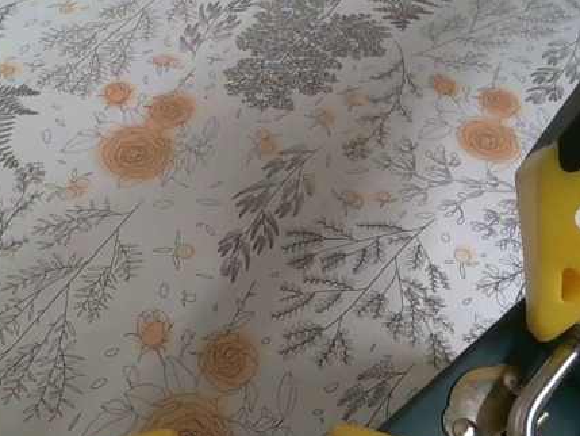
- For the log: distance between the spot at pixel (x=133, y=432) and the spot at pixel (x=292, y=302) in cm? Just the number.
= 9.6
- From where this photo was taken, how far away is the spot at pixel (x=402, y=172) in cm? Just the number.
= 32.5
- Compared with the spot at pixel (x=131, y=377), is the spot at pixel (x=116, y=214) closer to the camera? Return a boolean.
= False
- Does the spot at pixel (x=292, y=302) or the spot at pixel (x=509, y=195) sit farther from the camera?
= spot at pixel (x=509, y=195)
